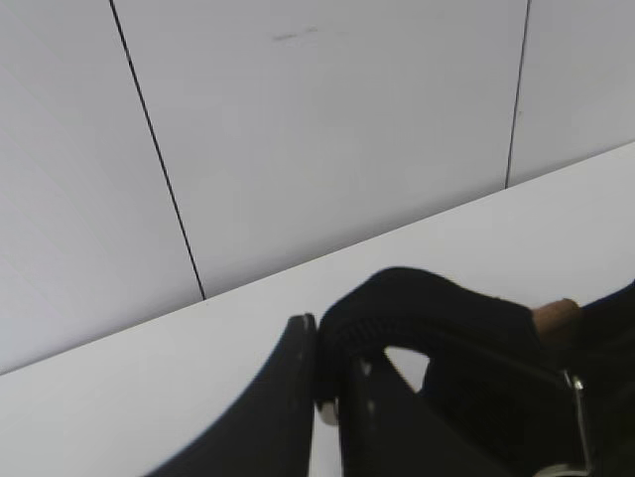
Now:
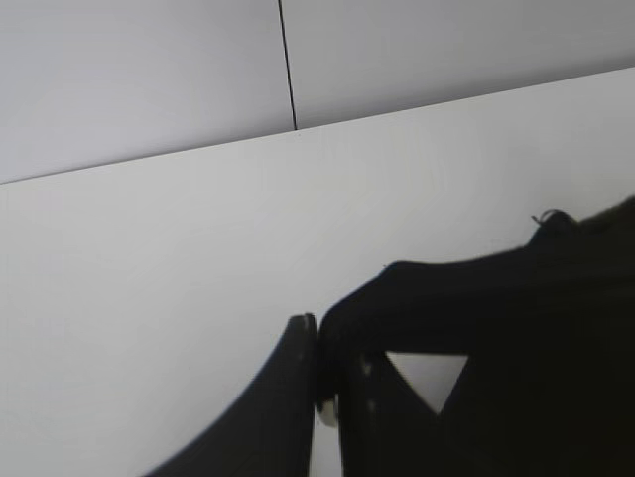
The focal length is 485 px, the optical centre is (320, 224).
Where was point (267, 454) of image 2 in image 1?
on the gripper
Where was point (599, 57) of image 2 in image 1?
[441, 182]
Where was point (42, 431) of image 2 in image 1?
out of view
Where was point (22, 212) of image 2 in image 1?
out of view
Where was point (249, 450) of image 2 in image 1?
on the gripper
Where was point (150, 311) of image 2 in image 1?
out of view
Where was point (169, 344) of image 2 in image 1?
out of view
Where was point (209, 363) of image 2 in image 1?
out of view
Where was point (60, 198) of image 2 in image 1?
out of view
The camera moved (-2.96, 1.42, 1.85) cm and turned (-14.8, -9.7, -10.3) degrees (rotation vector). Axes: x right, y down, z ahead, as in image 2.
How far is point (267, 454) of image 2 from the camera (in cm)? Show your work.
In image 1: it moves with the camera, so can't triangulate
Depth by eye ≈ 6.5 cm
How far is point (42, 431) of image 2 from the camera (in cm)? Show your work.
In image 1: out of view, so can't triangulate
Depth by eye ≈ 28.5 cm
